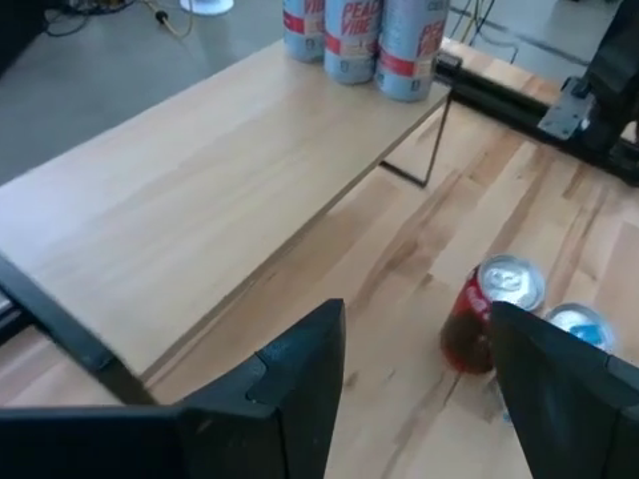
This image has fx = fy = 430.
**When listing objects in order starting from the image's right edge, does the silver can at 575,318 come before or after the gripper?**
before

**If someone said the silver can at 575,318 is to the right of the slim white can at 312,31 in this photo, would they be wrong?**
no

**Suppose I mirror this picture across its vertical axis. Would the tall white can at 418,35 then appear on the left or right?**
left

**Which of the slim white can at 312,31 or the red can at 503,280 would come nearer the other if slid rightward in the camera's view?**
the slim white can

